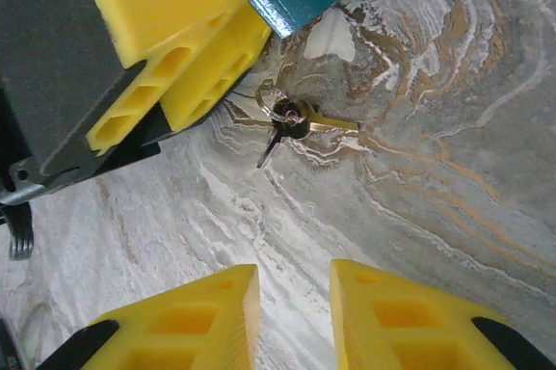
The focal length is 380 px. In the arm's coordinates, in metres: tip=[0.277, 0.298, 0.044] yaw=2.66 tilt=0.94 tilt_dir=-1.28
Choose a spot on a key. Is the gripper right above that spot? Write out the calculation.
Key: pixel (308, 121)
Going straight down, the gripper lands at: (357, 267)
Error right in the image: about -0.015 m
Error up in the image: about 0.045 m
Image right, in the arm's axes = (cos(yaw), sin(yaw)) = (cos(2.66), sin(2.66)) = (-0.886, 0.463)
Image up, in the arm's axes = (-sin(yaw), cos(yaw)) = (-0.463, -0.886)
Move = error right * image right + error up * image up = -0.015 * (-0.886, 0.463) + 0.045 * (-0.463, -0.886) = (-0.008, -0.047) m
Target = tip + move = (0.277, 0.298) + (-0.008, -0.047) = (0.269, 0.251) m
Length of the move = sqrt((-0.008)^2 + (-0.047)^2) = 0.048 m
Lined up (within 0.02 m)? 0.048 >= 0.02, so no
